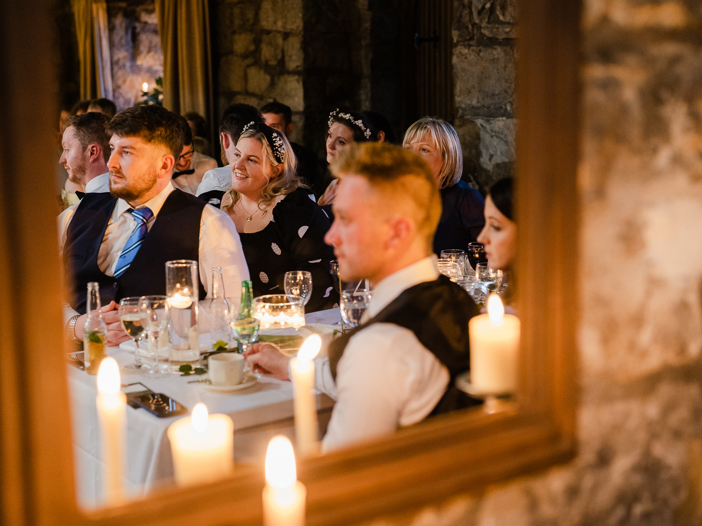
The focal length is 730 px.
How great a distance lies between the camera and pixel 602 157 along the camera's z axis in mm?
1228

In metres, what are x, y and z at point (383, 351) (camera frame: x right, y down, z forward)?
(0.06, 0.18, 1.47)

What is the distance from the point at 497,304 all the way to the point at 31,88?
3.10ft

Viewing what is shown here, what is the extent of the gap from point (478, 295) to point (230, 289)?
100 cm

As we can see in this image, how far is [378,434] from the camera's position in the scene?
4.78ft

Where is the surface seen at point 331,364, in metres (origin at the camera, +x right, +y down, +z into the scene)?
(-0.05, 0.25, 1.77)

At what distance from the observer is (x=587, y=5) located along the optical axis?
1.20 meters

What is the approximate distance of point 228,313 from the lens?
2.26 metres

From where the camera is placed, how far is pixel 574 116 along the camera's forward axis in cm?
118

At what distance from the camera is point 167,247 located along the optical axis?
2922 mm

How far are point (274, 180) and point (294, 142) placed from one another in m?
1.73

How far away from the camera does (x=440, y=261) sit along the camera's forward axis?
3013 mm

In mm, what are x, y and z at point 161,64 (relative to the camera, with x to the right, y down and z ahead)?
(-2189, -2290, 8392)

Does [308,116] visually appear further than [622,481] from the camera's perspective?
Yes

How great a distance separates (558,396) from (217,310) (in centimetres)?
135

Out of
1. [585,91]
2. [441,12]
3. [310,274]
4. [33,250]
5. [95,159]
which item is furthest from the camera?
[441,12]

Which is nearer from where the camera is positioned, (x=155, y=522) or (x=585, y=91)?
(x=155, y=522)

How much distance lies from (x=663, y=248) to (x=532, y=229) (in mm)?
288

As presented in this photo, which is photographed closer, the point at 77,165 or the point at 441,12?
the point at 77,165

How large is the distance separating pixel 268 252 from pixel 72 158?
110cm

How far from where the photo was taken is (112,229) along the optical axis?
9.93ft

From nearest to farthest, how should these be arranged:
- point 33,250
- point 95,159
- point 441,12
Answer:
point 33,250 < point 95,159 < point 441,12

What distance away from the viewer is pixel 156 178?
296cm
